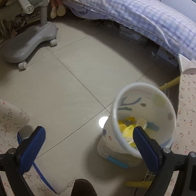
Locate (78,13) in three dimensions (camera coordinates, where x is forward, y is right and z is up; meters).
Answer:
(0.883, -0.181, 0.877)

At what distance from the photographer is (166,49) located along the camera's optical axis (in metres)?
0.535

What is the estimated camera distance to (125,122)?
1.283 feet

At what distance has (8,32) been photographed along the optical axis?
791 mm

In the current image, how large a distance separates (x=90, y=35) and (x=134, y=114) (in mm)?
841

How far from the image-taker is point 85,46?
31.96 inches

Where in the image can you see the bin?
[142,126]

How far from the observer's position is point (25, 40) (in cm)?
67.2

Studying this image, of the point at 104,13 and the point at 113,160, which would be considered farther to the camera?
the point at 104,13

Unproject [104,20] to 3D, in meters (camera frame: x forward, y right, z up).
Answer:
(0.992, 0.091, 0.840)

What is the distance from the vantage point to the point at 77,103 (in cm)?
56.9

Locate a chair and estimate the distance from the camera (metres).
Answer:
(30, 38), 0.684 metres

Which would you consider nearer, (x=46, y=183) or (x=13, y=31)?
(x=46, y=183)

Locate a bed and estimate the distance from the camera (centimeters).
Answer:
[147,20], 48.6 centimeters

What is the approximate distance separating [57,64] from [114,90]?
0.419 meters

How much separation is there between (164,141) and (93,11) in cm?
98.0

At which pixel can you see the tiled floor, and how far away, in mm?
(75, 74), 661 mm

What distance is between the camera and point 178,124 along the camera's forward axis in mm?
226

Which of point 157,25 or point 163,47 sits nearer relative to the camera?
point 157,25

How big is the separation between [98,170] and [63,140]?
21.6cm

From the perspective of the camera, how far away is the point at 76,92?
0.601 meters
